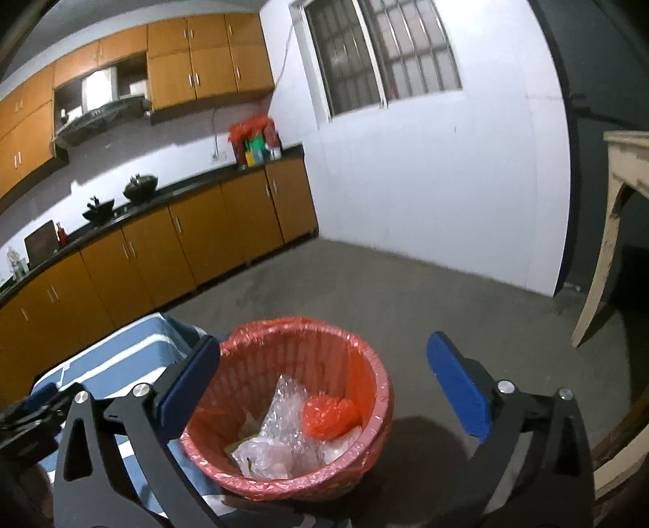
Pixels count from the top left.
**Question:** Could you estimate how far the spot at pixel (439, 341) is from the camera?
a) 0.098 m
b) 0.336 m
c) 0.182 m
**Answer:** a

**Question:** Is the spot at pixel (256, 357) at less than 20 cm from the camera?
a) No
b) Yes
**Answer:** a

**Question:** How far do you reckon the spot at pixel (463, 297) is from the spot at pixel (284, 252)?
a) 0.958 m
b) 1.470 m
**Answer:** b

